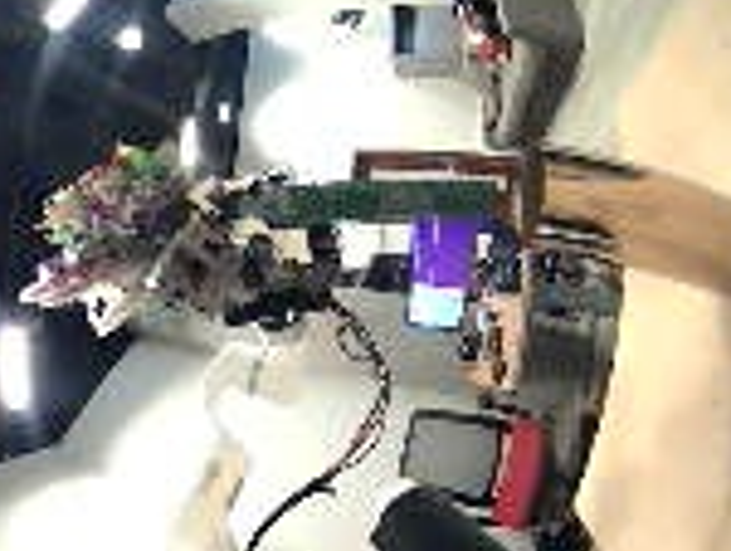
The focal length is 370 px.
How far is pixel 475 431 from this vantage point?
1846 millimetres

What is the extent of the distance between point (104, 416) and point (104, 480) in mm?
735

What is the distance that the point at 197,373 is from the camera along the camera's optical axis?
289.9cm

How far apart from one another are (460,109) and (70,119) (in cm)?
392.1

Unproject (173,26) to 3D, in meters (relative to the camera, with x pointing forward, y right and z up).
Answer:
(3.523, -1.898, 2.989)

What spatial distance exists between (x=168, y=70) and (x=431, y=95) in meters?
2.921

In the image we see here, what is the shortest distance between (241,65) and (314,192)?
5.489 m

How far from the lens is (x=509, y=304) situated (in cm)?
150.8

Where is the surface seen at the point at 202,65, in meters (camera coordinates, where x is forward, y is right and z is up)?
(4.073, -1.786, 2.701)

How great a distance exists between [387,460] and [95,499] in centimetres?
201.5

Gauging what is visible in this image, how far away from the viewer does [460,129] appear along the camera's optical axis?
13.822ft

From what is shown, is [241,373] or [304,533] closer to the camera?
[241,373]

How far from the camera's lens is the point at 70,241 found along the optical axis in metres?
0.313

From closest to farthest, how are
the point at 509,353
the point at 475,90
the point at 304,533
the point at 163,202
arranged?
the point at 163,202, the point at 509,353, the point at 304,533, the point at 475,90

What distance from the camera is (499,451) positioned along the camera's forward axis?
1.821 metres

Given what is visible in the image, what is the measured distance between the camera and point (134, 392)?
2.740m

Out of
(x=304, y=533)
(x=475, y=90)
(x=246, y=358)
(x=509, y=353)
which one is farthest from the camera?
(x=475, y=90)

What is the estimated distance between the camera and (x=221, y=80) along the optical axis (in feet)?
14.382

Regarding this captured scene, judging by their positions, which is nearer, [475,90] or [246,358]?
[246,358]

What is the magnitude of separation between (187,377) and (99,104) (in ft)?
8.765

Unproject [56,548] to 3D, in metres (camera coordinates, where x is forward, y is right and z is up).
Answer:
(1.163, -1.606, -1.490)

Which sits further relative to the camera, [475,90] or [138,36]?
[475,90]

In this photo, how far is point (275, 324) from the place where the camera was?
1.660 ft
